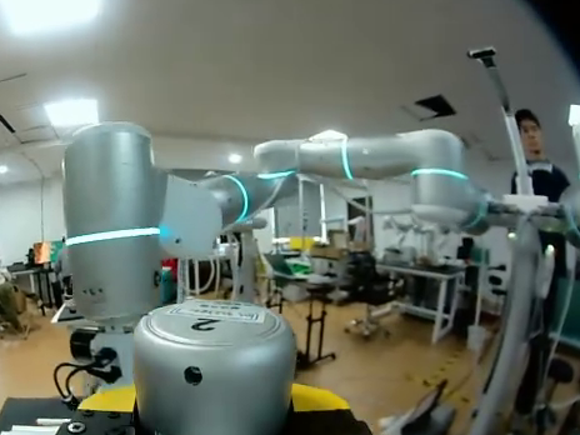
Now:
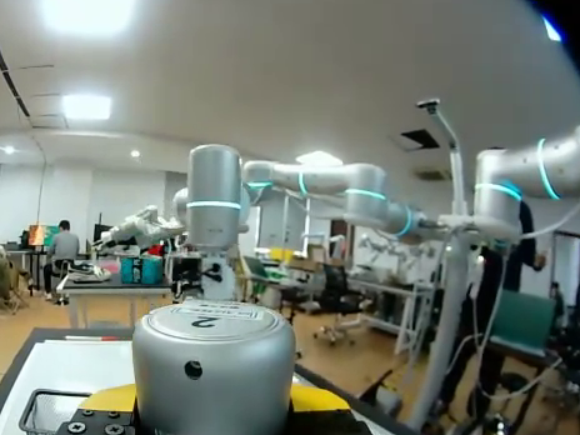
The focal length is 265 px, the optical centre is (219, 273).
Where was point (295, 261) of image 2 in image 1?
[317, 250]
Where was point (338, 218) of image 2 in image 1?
[356, 198]
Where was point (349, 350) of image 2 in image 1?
[385, 342]
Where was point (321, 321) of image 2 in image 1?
[352, 314]
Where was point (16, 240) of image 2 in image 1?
[23, 260]
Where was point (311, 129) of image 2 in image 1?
[319, 106]
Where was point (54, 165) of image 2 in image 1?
[52, 178]
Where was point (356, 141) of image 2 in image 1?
[368, 115]
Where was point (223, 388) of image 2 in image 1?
moved
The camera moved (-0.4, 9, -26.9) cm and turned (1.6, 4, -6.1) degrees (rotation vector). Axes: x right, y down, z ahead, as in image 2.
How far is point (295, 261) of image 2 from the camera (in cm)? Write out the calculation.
Match in image 1: (317, 250)
Lens distortion: small
Corrected for the turn = (317, 250) rotated by (-1.6, -4, 6.1) degrees = (298, 267)
Disparity in y = 267 − 261 = 6 px, too small to triangulate
Depth ≈ 456.4 cm
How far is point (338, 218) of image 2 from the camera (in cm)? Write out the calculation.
Match in image 1: (356, 198)
Lens distortion: too large to triangulate
Depth ≈ 487.8 cm
